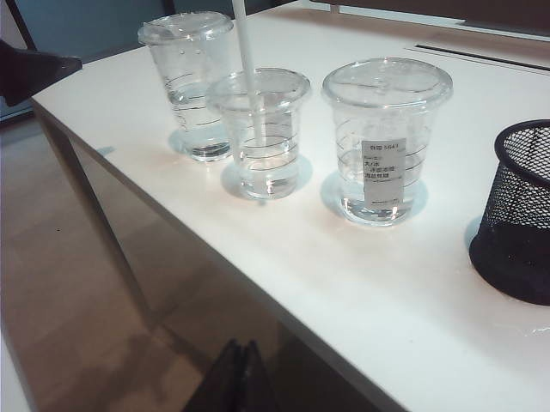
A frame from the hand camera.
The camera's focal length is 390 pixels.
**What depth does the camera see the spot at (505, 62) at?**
The spot at (505, 62) sits about 62.6 cm away.

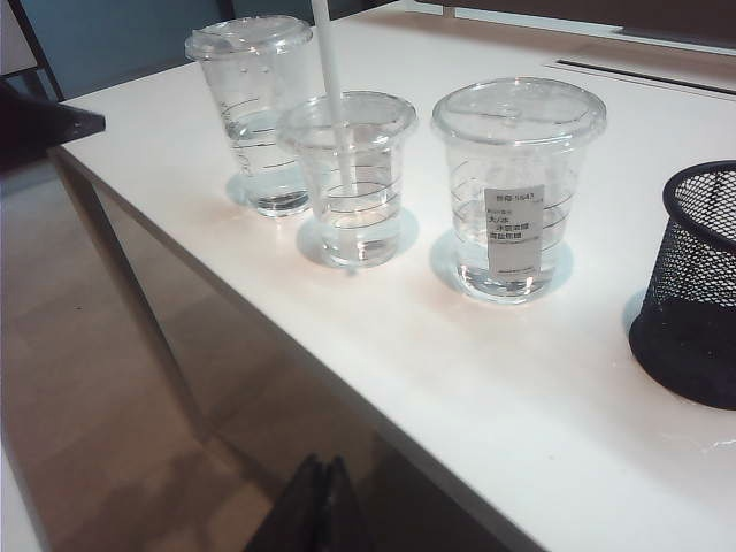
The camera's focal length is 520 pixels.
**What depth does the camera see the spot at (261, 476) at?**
The spot at (261, 476) sits about 112.2 cm away.

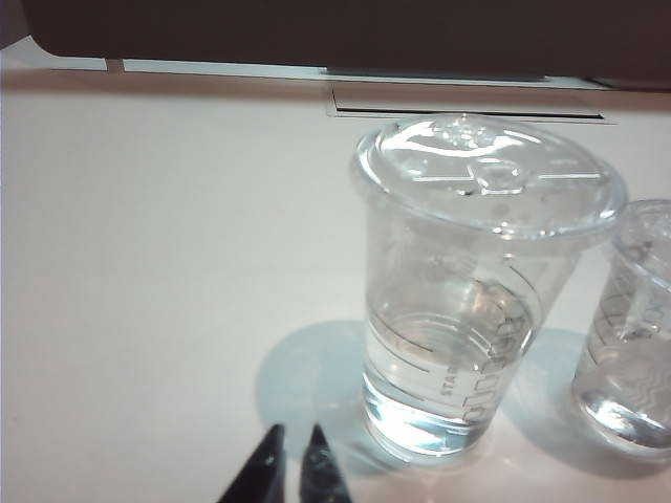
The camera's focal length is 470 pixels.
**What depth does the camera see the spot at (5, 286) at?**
The spot at (5, 286) sits about 31.8 cm away.

